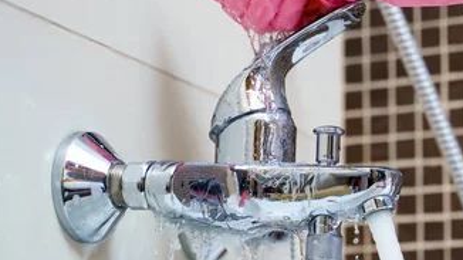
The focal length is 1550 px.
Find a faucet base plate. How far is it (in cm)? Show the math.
Position in the image: (85, 188)
Opposite edges: (80, 132), (90, 242)
Span in pixels = sqrt((90 - 80)**2 + (242 - 132)**2) = 110 px
Physical span ~ 6.8 cm
Distance = focal length * physical span / span in pixels = 1550 * 6.8 / 110 = 95.8 cm
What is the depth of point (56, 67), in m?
0.950
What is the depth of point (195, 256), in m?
1.080
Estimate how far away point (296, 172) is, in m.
0.955
